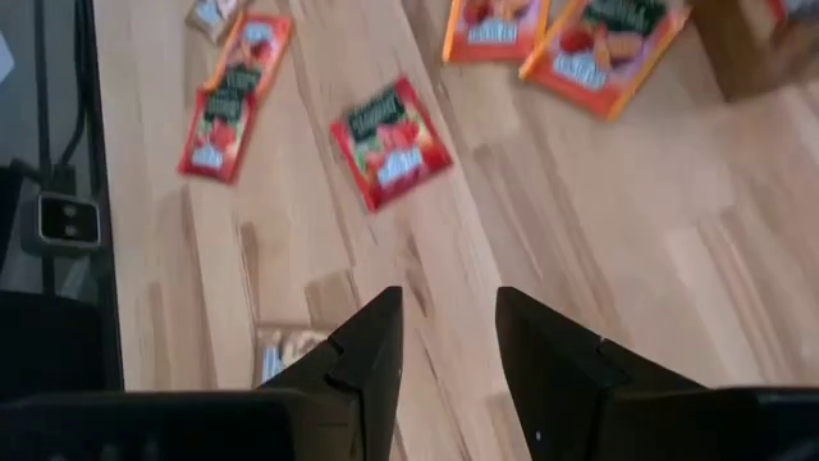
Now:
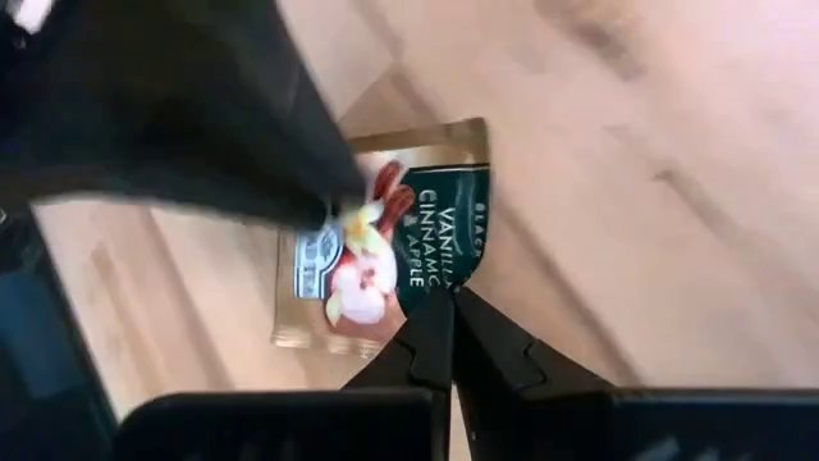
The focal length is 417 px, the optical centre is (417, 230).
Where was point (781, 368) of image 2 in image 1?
[451, 439]
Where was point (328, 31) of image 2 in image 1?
[337, 252]
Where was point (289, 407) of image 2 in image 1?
on the gripper
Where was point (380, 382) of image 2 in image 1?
on the gripper
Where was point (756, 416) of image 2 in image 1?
on the gripper
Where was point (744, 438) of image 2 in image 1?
on the gripper
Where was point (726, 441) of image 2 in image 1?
on the gripper
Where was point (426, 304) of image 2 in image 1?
on the gripper
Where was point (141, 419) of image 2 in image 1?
on the gripper
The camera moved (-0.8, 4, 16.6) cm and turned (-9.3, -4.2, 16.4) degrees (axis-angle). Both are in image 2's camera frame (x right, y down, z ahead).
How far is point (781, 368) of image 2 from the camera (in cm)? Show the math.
Match in image 1: (451, 439)
Lens distortion: small
Without the rotation = (451, 439) rotated by (9.3, 4.2, -16.4) degrees = (524, 342)
Disparity in x = 524 - 781 = -257 px
Pixels from centre = 524 - 417 = 107 px
Depth = (focal length * move right - pixels from centre * move ahead) / disparity = (417 * (-0.8) - 107 * 16.6) / (-257) = (-333.6 - 1776.2) / (-257) = -2109.8 / (-257) = 8.2 cm
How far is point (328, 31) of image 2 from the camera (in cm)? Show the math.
Match in image 1: (337, 252)
Lens distortion: small
Without the rotation = (337, 252) rotated by (9.3, 4.2, -16.4) degrees = (368, 202)
Disparity in y = 202 - 31 = 171 px
Pixels from centre = 202 - 230 = -28 px
Depth = (focal length * move down - pixels from centre * move ahead) / disparity = (417 * 4 - (-28) * 16.6) / 171 = (1668 - (-464.8)) / 171 = 2132.8 / 171 = 12.5 cm
